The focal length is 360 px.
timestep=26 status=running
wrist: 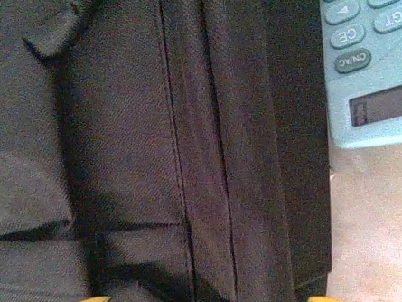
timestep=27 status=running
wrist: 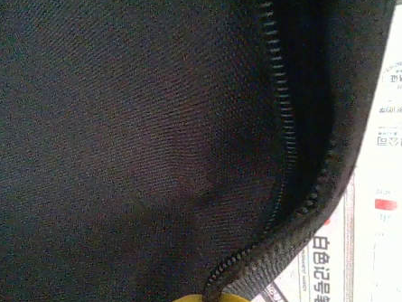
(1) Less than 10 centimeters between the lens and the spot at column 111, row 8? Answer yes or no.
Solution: No
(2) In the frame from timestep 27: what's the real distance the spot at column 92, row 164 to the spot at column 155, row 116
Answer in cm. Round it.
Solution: 4 centimeters
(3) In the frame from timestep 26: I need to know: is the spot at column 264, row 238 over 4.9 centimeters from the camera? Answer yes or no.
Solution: Yes
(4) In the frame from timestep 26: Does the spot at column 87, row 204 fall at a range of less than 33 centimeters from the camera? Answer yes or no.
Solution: Yes
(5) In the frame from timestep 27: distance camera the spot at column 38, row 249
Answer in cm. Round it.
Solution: 19 centimeters
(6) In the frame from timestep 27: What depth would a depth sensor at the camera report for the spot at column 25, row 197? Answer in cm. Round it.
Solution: 20 centimeters
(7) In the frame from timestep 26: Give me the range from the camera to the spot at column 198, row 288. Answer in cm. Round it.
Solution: 15 centimeters
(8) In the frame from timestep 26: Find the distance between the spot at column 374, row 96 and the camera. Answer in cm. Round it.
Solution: 17 centimeters
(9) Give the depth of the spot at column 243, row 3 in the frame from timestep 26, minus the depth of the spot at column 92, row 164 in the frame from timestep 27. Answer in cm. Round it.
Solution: -6 centimeters
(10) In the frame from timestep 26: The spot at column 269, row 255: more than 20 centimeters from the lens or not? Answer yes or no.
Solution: No
